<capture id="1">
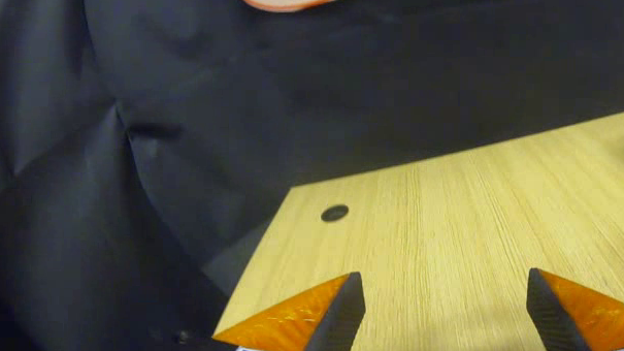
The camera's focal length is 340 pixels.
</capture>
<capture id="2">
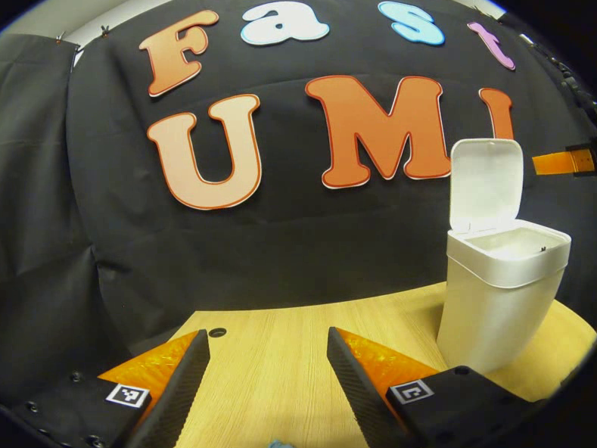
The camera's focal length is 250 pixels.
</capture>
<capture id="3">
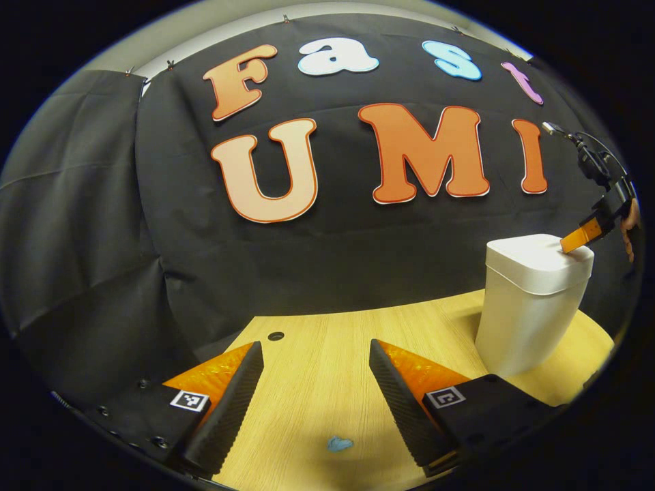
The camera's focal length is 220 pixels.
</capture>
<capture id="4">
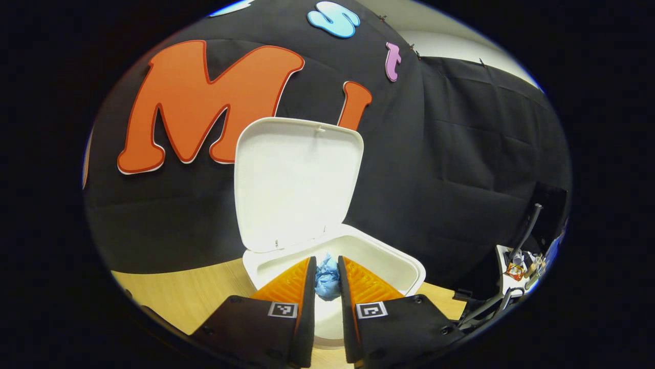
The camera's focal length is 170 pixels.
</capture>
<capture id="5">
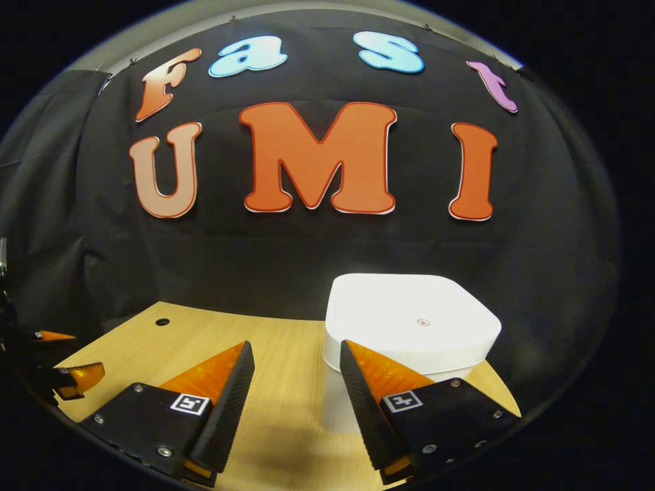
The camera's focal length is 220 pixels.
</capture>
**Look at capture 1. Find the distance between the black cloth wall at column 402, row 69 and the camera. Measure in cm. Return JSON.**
{"value_cm": 48.7}

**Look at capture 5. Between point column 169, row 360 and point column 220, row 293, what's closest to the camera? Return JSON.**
{"value": "point column 169, row 360"}

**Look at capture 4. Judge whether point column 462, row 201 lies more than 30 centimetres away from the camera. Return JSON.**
{"value": true}

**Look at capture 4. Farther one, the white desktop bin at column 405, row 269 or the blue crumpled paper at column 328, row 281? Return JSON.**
{"value": "white desktop bin"}

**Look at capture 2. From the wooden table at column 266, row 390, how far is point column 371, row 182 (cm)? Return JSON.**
{"value_cm": 55.1}

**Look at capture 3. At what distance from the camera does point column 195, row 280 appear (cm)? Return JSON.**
{"value_cm": 62.0}

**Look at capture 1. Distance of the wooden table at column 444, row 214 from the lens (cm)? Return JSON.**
{"value_cm": 43.4}

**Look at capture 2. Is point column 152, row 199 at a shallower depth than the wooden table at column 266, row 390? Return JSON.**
{"value": false}

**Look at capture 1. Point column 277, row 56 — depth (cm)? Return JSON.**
{"value_cm": 53.0}

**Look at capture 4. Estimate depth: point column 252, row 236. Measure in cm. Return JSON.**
{"value_cm": 19.2}

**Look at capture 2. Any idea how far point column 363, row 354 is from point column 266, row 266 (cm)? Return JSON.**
{"value_cm": 52.5}

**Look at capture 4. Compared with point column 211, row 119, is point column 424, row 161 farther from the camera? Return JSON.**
{"value": true}

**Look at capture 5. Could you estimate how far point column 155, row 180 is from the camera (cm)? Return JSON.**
{"value_cm": 45.9}

